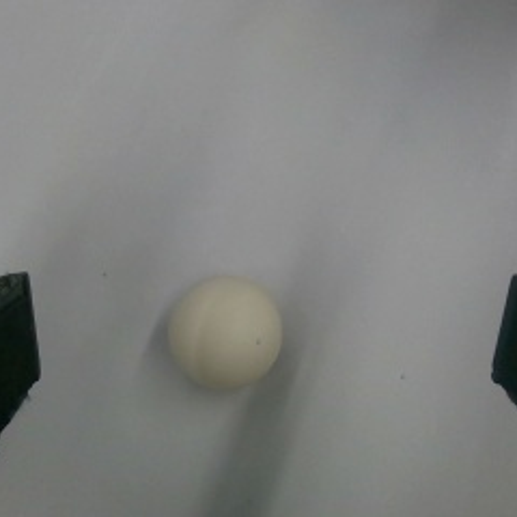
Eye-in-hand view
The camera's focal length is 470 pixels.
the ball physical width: 3.8 cm
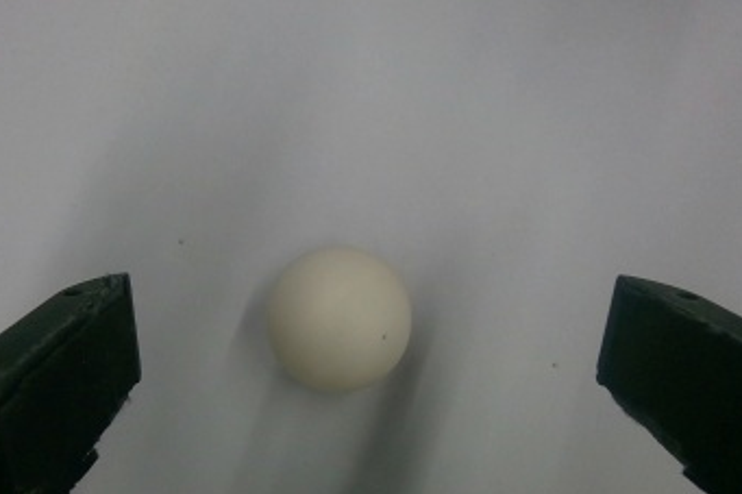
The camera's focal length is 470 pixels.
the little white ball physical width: 3.7 cm
